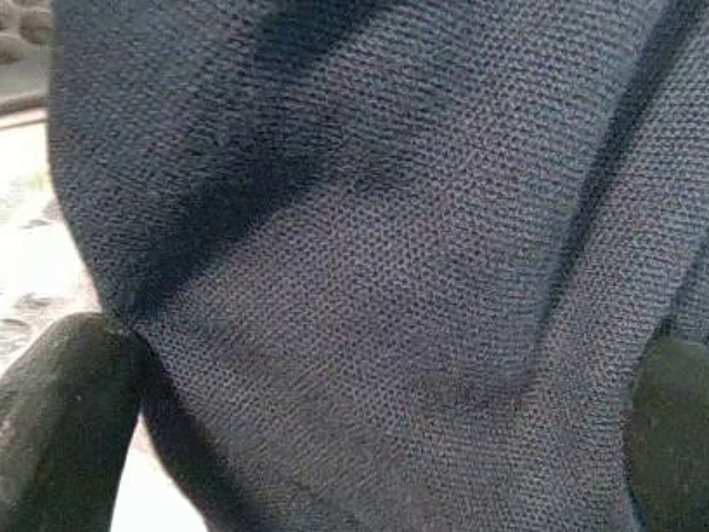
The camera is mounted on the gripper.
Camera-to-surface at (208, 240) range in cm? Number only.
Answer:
8.7
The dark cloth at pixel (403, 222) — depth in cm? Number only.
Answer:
8.6
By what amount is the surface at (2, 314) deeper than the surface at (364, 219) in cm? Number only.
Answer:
4.2
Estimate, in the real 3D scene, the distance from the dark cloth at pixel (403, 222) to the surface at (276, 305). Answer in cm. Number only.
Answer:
1.9
